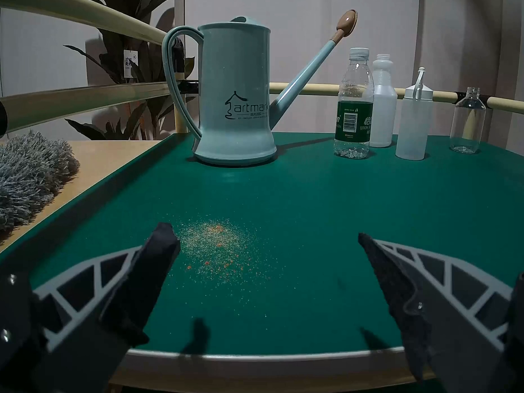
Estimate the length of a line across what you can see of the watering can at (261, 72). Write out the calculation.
Real span: about 19.9 cm
Endpoints: (259, 23), (267, 160)
Span in the image = sqrt((267 - 259)^2 + (160 - 23)^2) = 137 px
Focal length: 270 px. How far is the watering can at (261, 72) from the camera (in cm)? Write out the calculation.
Depth = focal length * real span / span in the image = 270 * 19.9 / 137 = 39.2 cm
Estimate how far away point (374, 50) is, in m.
1.429
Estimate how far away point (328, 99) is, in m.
1.506
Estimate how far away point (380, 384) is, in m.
0.133
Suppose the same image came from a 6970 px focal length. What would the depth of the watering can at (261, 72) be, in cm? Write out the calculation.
Depth = focal length * real span / span in the image = 6970 * 19.9 / 137 = 1012.4 cm
